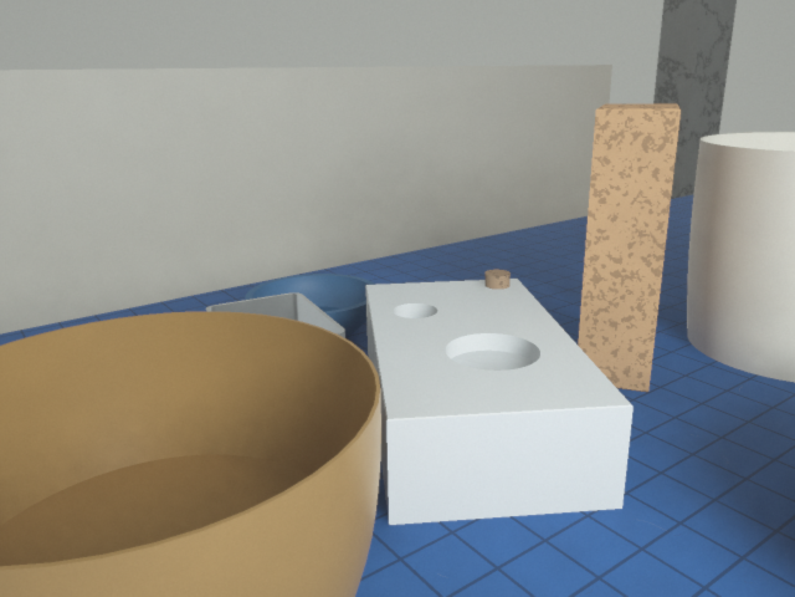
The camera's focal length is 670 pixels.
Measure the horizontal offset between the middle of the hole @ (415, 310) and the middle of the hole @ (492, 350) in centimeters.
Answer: Approx. 7 cm.
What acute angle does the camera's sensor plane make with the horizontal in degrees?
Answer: Approx. 72 degrees.
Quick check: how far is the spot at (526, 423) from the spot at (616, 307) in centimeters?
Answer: Approx. 13 cm.
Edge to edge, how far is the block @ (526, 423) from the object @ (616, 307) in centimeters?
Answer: Approx. 2 cm.
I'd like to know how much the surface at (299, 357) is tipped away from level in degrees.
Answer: Approx. 89 degrees.
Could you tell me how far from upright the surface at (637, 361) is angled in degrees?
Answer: Approx. 0 degrees.
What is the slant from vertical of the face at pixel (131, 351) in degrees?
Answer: Approx. 1 degree.
